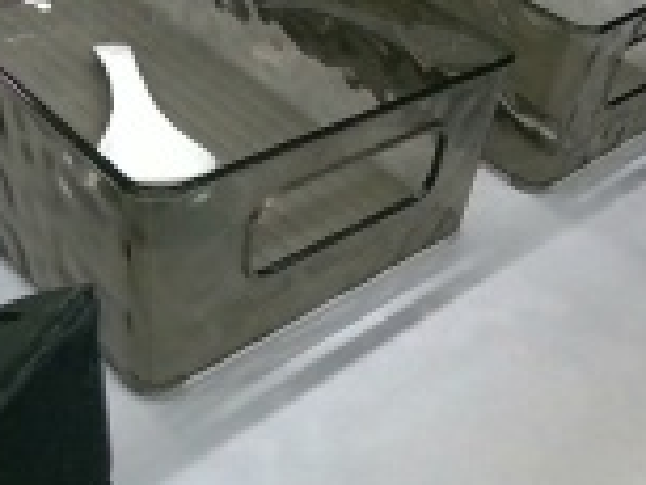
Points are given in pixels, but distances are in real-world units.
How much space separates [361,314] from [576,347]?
0.075 metres

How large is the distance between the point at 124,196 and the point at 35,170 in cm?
5.0

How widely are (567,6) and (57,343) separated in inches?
18.45

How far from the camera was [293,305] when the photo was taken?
0.973ft

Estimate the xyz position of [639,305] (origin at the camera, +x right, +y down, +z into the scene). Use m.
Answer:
(0.118, 0.024, 0.335)

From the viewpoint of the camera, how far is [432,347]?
11.95 inches

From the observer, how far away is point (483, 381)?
0.967ft

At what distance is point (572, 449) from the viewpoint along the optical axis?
277mm

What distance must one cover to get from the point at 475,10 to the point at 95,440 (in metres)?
0.305

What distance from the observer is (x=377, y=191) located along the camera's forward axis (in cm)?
36.5

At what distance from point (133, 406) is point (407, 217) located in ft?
0.368

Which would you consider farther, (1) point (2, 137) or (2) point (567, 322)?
(2) point (567, 322)

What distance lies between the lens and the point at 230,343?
283 millimetres

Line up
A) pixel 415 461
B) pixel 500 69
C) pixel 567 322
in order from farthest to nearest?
pixel 567 322 → pixel 500 69 → pixel 415 461

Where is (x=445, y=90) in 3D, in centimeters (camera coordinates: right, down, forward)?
(3.9, -4.7, 28.6)

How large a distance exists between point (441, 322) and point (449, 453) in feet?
0.185

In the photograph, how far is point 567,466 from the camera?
0.271 m

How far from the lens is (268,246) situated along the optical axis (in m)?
0.330

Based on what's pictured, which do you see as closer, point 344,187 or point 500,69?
point 500,69

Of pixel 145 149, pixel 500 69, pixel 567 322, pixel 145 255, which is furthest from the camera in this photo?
pixel 145 149

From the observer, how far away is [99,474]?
0.313ft

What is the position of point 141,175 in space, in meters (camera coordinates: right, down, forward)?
(-0.065, -0.024, 0.334)

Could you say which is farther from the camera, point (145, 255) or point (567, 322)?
point (567, 322)
